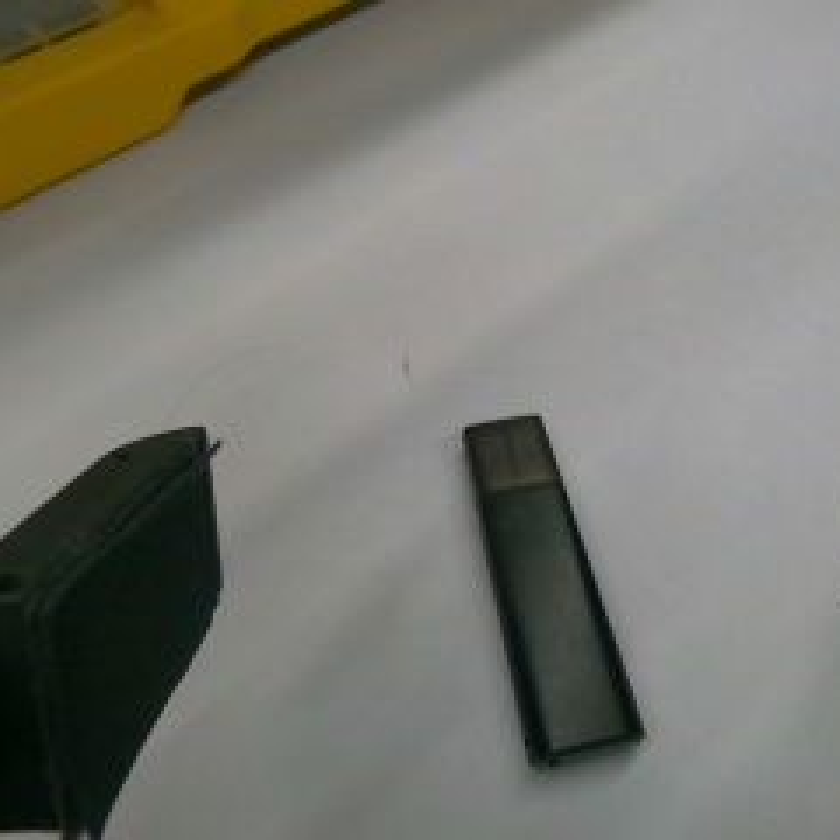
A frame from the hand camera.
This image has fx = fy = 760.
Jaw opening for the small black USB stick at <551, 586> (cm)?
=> 1.7 centimetres
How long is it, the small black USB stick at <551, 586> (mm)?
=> 59 millimetres
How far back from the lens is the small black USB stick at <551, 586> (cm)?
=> 12.8 centimetres
